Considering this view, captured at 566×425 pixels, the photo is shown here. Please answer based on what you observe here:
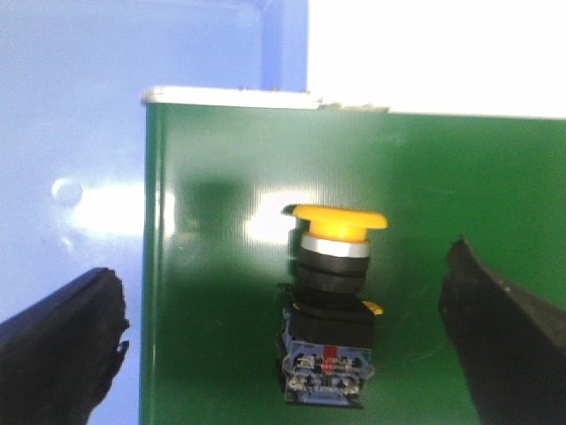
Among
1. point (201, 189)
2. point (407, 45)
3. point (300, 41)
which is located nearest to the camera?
point (201, 189)

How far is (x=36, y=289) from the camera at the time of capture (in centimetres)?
24.8

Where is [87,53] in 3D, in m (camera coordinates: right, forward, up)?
(-0.115, 0.255, 0.081)

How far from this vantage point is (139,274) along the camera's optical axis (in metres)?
0.253

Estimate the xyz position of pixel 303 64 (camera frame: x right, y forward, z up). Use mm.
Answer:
(11, 243, 72)

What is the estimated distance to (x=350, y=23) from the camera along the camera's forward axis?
27.4cm

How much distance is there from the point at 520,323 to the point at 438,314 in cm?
13.7

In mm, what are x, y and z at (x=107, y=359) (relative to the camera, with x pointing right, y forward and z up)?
(-39, 98, -37)

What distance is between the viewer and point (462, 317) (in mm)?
101

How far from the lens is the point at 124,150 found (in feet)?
0.838

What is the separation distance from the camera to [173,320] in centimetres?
19.4

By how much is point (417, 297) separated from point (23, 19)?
0.868 ft

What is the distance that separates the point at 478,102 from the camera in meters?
0.283

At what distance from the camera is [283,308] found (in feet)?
0.656

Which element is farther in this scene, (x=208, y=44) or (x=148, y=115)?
(x=208, y=44)

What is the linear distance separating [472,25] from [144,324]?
0.873 ft

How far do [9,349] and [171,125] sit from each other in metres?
0.137

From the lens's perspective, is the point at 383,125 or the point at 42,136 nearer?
the point at 383,125

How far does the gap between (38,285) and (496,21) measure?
326mm

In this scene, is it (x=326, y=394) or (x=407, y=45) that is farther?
(x=407, y=45)

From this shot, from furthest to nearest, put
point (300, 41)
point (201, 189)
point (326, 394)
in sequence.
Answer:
point (300, 41)
point (201, 189)
point (326, 394)

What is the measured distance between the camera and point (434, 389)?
20.9 centimetres

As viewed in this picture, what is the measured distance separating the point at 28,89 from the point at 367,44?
0.667ft
